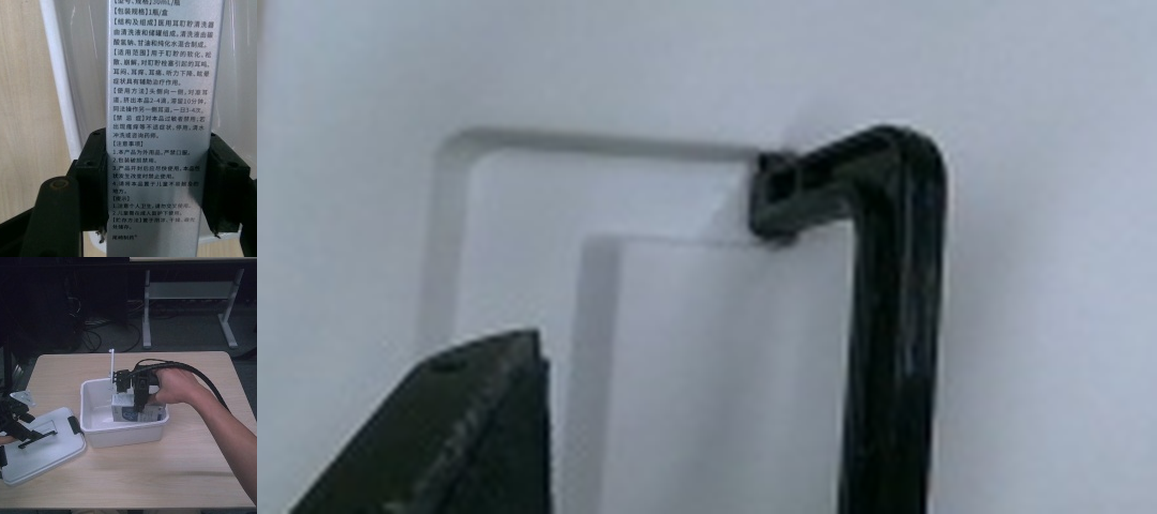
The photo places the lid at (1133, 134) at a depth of 18.4 centimeters.
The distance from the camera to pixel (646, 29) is 19.1 centimeters.
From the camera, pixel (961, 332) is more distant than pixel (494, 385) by 8.8 centimeters.
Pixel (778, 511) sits 17.9 centimeters from the camera.
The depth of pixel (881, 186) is 14.9 centimeters.
